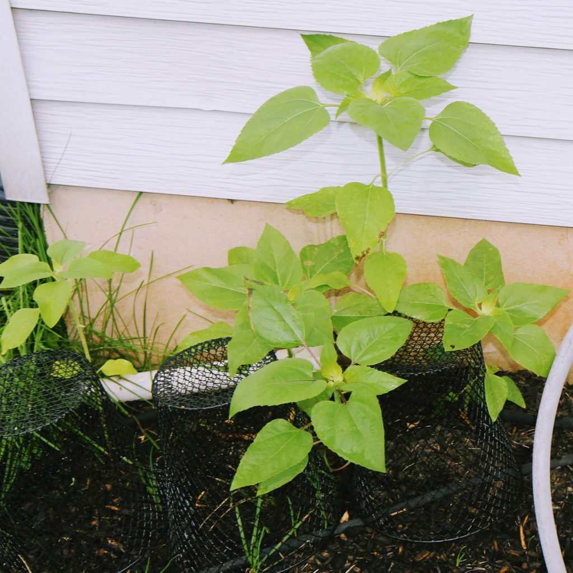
Teleop here, how wide is the cylindrical wire mesh guard at (437, 447) so I can set the jaws?
a) 0.13 m b) 0.19 m c) 0.27 m
b)

depth of the mesh cage rim at (184, 397)
a) 1.07 m b) 0.49 m c) 0.23 m d) 2.34 m
a)

check: width of the clump of grass at (121, 311) < 0.2 m?
a) Yes b) No
a)

How much length does the heart-shaped leaf at (280, 125) have?
a) 0.19 m b) 0.05 m c) 0.08 m d) 0.12 m
d)

Tell me the distance between the camera and the clump of grass at (121, 311).
a) 2.46 m b) 1.38 m c) 4.39 m d) 0.77 m
b)

Tell me which of the cylindrical wire mesh guard at (437, 447) and the heart-shaped leaf at (280, 125) is more distant from the lens.
a) the cylindrical wire mesh guard b) the heart-shaped leaf
a)

